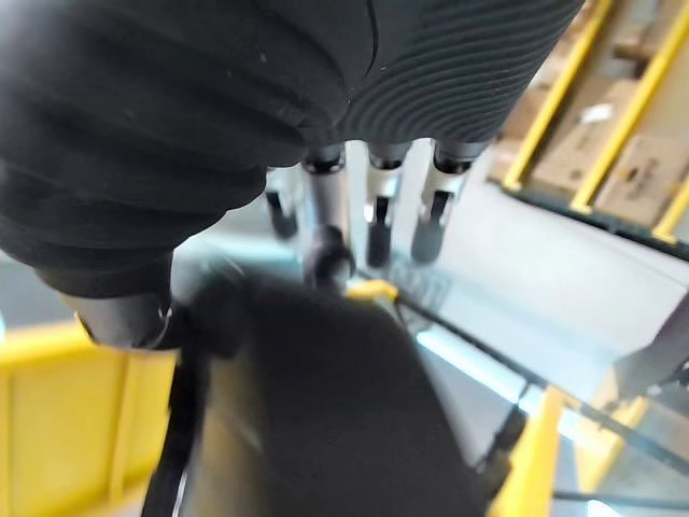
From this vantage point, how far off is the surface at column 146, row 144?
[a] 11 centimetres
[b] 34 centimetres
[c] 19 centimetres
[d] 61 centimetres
a

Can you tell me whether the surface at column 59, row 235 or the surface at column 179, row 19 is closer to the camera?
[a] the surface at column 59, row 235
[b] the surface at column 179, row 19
b

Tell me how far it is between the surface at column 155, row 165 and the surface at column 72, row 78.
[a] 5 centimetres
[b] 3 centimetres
b

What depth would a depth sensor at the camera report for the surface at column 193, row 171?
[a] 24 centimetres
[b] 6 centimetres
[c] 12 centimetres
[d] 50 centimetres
c

